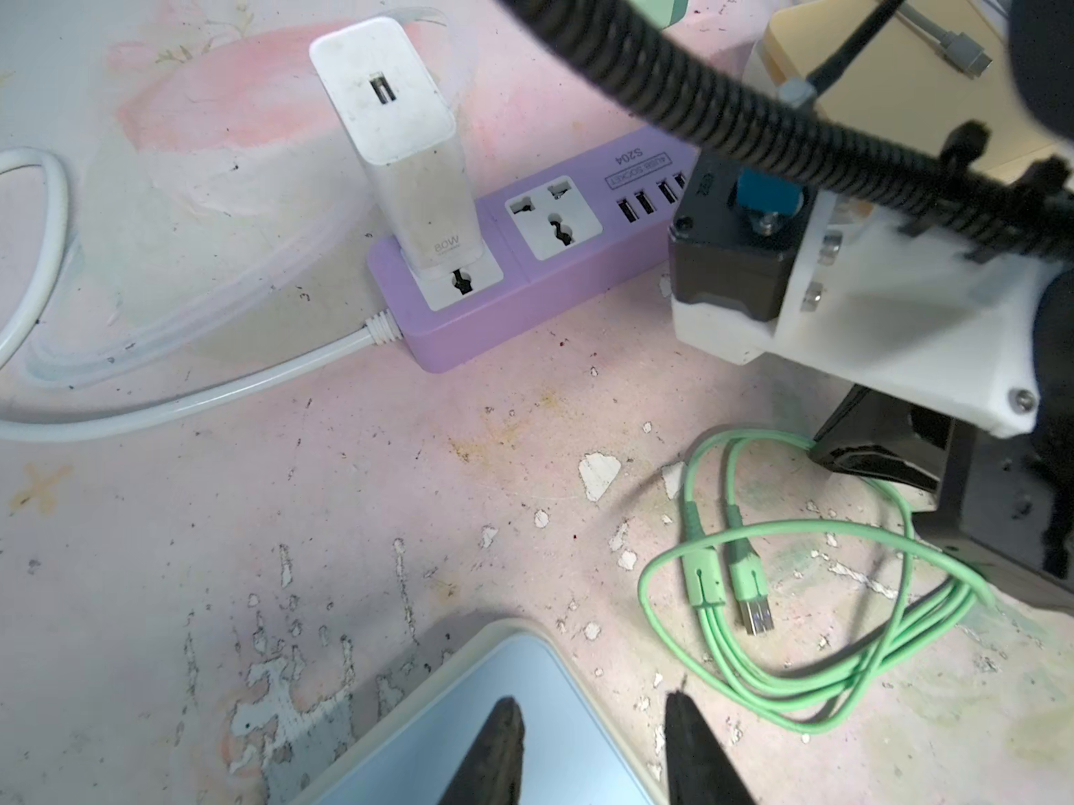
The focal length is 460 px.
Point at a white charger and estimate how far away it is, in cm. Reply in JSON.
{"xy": [405, 142], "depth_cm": 14.7}
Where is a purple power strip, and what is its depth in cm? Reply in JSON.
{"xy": [518, 286], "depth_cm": 19.4}
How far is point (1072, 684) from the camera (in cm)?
19.8
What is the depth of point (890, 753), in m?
0.18
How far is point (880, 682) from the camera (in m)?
0.19
